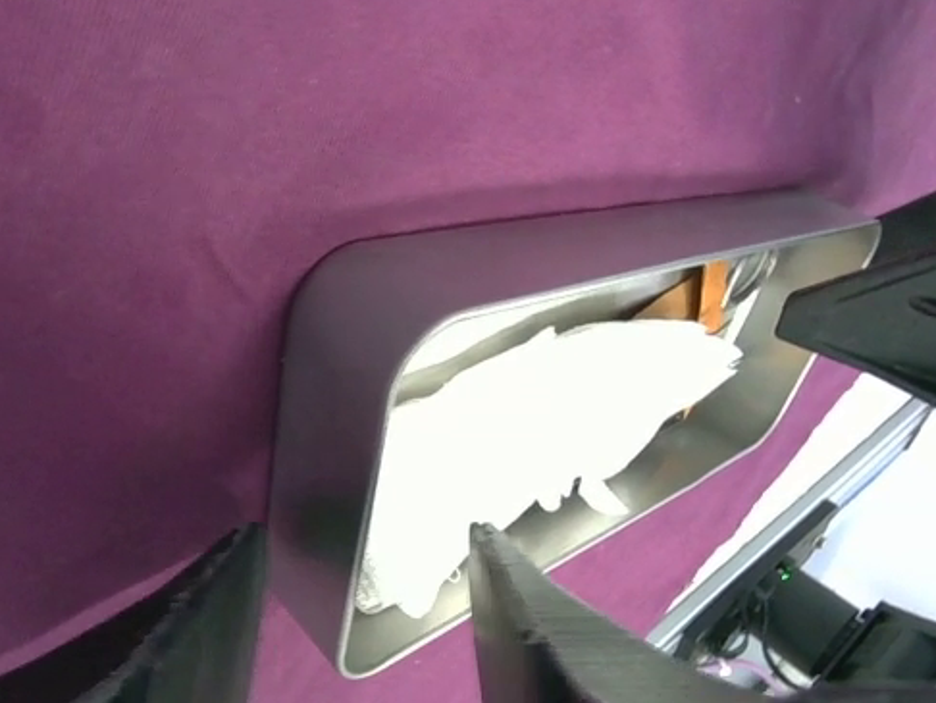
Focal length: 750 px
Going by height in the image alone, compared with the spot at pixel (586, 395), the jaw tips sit lower.
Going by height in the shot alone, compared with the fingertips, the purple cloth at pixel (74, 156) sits higher.
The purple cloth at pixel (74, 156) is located 8.5 centimeters from the end effector's fingertips.
